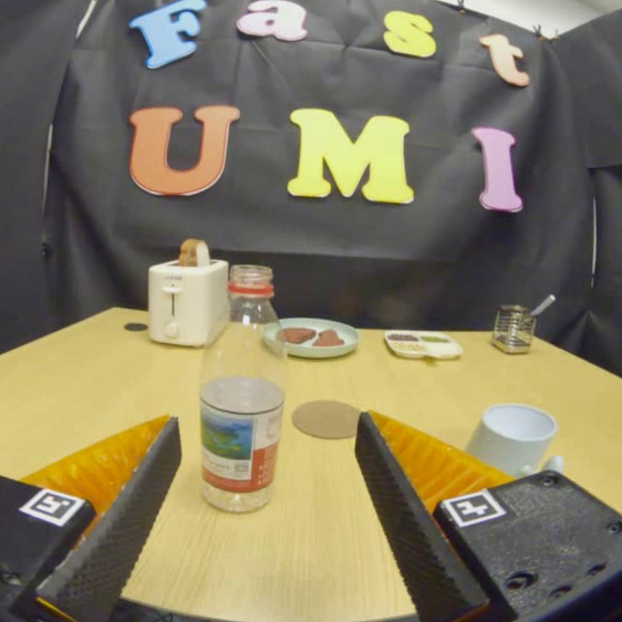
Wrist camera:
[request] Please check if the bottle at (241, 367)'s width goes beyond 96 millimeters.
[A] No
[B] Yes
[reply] [A] No
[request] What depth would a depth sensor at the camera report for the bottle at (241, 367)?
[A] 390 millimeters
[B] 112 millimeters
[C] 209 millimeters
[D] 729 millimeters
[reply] [C] 209 millimeters
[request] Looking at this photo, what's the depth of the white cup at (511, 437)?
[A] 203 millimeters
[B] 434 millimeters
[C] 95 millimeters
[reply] [A] 203 millimeters
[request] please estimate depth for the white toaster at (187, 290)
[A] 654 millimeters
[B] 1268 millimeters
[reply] [A] 654 millimeters
